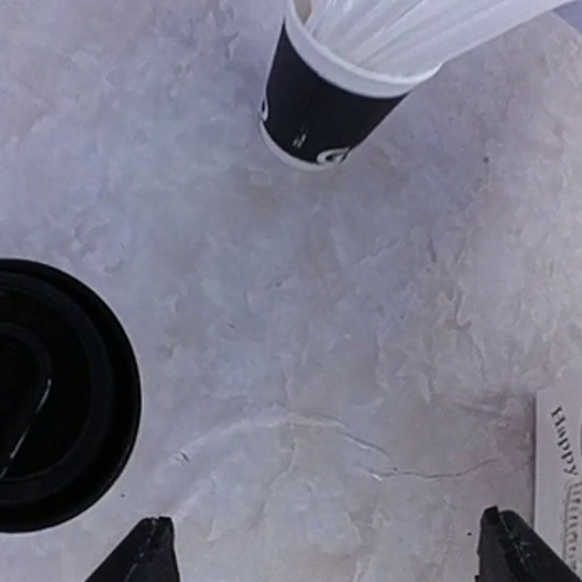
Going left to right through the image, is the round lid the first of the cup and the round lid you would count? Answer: yes
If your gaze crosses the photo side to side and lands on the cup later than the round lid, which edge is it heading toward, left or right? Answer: right
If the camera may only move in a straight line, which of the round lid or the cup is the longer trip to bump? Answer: the cup
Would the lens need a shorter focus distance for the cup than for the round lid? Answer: no
